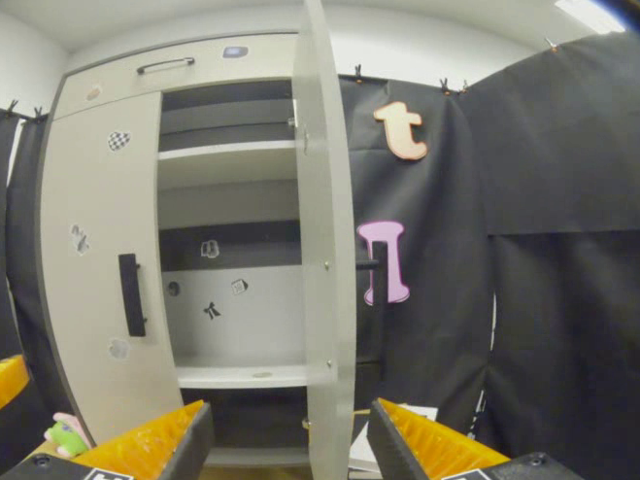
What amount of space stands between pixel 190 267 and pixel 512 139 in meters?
1.226

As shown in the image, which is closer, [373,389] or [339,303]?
[339,303]

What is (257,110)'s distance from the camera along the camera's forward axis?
678 millimetres

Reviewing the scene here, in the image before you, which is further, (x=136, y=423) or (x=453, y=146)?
(x=453, y=146)

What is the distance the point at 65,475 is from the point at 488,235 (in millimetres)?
1333

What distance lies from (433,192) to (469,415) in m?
1.083

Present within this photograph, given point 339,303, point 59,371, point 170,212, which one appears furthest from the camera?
point 170,212

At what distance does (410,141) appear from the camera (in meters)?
1.129

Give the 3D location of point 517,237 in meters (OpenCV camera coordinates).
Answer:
(0.729, -0.042, 0.985)

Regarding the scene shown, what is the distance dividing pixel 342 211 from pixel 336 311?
8.9 cm

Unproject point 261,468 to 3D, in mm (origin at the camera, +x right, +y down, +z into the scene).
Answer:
(-142, 692, 611)

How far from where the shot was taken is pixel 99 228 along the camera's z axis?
1.389 feet

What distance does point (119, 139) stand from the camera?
0.440 m

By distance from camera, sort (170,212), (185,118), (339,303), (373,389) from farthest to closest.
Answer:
(373,389) > (170,212) > (185,118) > (339,303)

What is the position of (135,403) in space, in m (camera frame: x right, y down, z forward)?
(-0.337, 0.331, 0.420)

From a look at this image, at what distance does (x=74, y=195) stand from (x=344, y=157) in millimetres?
477

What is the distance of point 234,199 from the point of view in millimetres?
841

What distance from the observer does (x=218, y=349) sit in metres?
0.827

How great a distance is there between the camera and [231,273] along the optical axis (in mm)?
848

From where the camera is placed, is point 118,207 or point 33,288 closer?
point 118,207

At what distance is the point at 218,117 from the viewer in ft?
2.263

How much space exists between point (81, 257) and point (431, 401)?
127.7 cm

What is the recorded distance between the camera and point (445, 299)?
3.536ft
